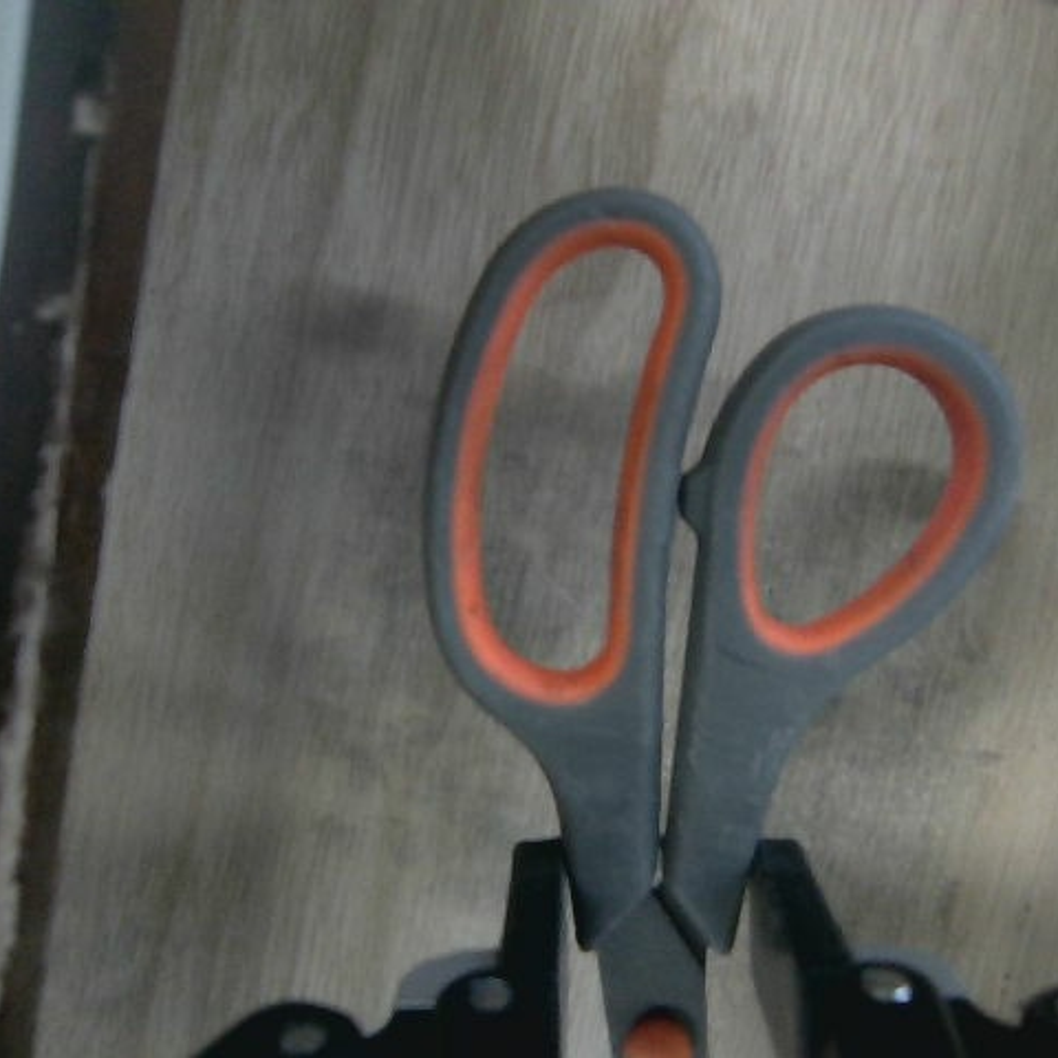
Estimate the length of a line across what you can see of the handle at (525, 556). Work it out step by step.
True size ~ 3.2 cm
Edge pixels: (427, 545), (666, 572)
Size in pixels = sqrt((666 - 427)**2 + (572 - 545)**2) = 241 px
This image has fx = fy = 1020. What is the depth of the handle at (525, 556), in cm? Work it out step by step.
Depth = focal length * true size / size in pixels = 1020 * 3.2 / 241 = 13.5 cm
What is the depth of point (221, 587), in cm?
18.8
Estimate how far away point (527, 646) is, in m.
0.188
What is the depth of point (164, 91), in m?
0.178
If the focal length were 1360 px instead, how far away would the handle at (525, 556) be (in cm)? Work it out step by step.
Depth = focal length * true size / size in pixels = 1360 * 3.2 / 241 = 18.1 cm
